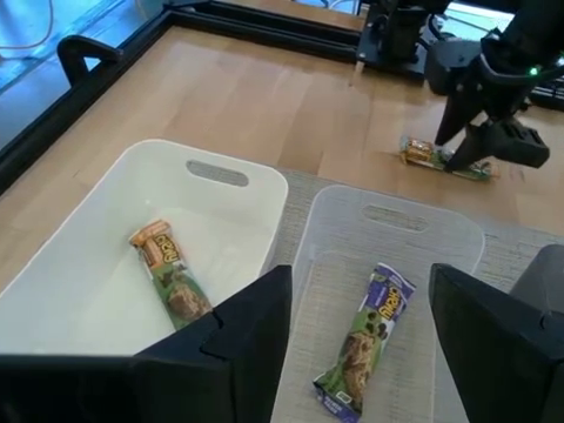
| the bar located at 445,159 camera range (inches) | 17.7 |
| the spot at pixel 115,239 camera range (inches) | 13.1 |
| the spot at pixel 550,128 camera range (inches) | 21.1 |
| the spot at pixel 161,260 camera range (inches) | 12.8 |
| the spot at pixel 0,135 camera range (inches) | 66.1 |
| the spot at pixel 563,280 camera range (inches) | 12.0 |
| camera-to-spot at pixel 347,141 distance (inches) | 18.8 |
